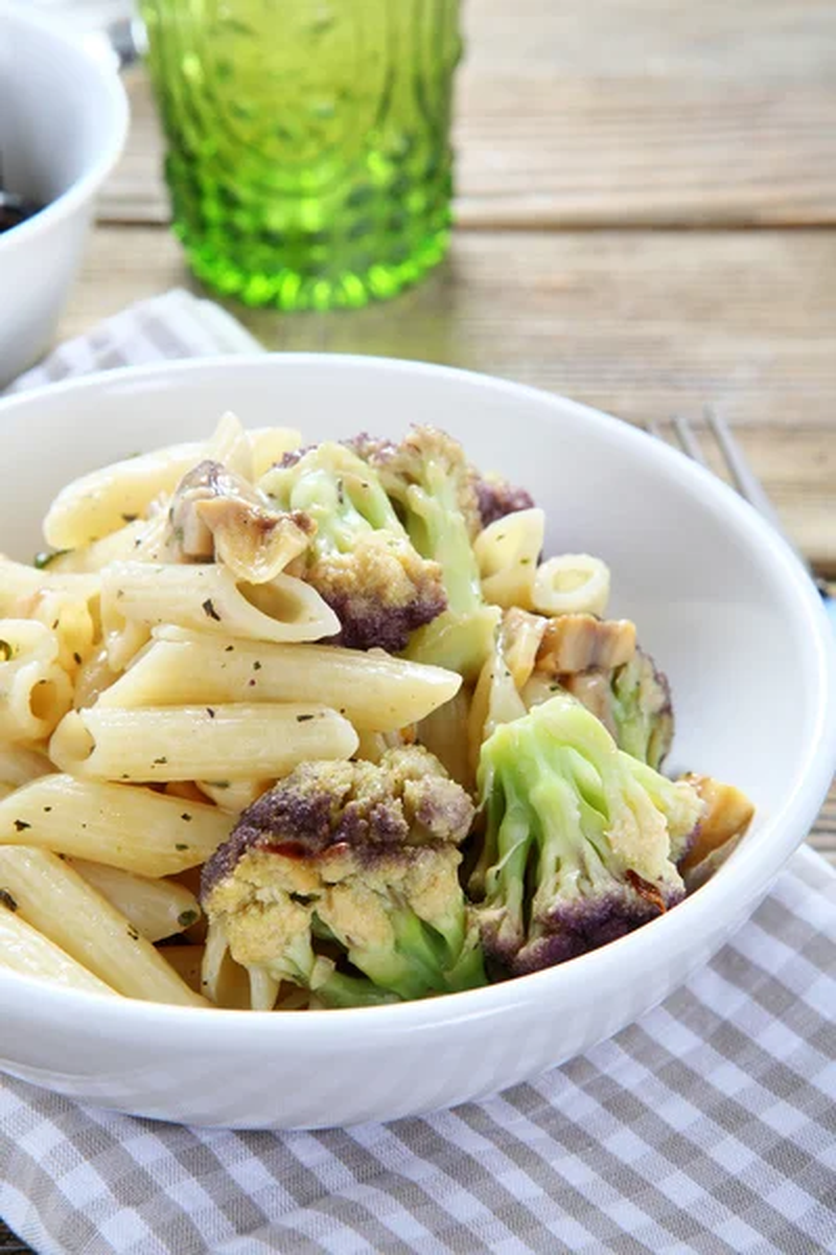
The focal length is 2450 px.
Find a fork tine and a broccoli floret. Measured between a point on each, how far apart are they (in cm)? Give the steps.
Fork tine: pixel (740, 467), depth ≈ 50.9 cm
Broccoli floret: pixel (352, 881), depth ≈ 33.4 cm
Gap across the image ≈ 10.2 cm
Depth gap = 50.9 − 33.4 = 17.5 cm
Total distance = √(gap across the image² + depth gap²) = √(10.2² + 17.5²) = 20.3 cm
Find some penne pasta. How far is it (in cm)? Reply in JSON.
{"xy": [285, 678], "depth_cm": 35.8}
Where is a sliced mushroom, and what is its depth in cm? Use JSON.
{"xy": [235, 526], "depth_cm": 35.0}
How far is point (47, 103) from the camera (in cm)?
54.2
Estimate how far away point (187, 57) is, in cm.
55.3
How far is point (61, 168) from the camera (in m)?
0.54
